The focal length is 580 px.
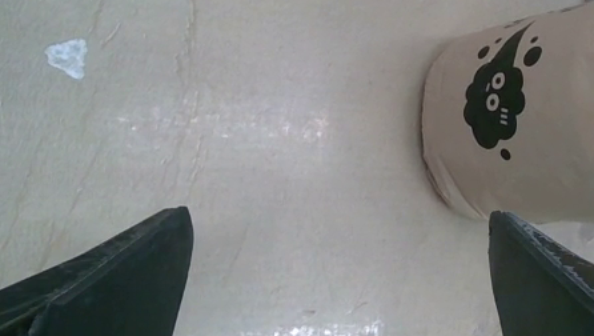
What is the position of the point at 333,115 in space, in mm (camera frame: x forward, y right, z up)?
(305, 20, 28)

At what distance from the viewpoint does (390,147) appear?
31.8 cm

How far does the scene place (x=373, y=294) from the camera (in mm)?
315

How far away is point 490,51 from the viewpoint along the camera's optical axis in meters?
0.268

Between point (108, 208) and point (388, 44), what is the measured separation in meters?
0.167

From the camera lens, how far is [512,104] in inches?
9.71

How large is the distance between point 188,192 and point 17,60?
0.091 meters

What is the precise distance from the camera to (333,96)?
1.001 feet

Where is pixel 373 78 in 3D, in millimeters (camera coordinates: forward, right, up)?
(314, 43, 50)

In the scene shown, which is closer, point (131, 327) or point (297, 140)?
point (131, 327)

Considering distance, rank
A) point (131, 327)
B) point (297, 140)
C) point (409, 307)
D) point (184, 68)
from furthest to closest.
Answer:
point (409, 307)
point (297, 140)
point (184, 68)
point (131, 327)

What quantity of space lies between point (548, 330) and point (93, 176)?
21.4cm

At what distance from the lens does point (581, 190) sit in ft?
0.750

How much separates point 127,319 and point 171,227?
1.09 inches

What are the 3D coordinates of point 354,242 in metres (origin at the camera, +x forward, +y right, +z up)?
(0.311, 0.032, -0.039)

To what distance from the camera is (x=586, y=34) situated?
21.5 cm

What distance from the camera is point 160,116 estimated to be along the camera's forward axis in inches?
10.80

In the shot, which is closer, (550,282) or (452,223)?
(550,282)

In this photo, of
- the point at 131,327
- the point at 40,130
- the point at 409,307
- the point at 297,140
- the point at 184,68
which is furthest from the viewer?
the point at 409,307

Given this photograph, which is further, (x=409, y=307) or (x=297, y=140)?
(x=409, y=307)

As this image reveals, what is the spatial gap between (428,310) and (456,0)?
0.183m

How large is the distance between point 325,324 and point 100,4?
0.623 ft

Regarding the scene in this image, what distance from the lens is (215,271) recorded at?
0.934 ft
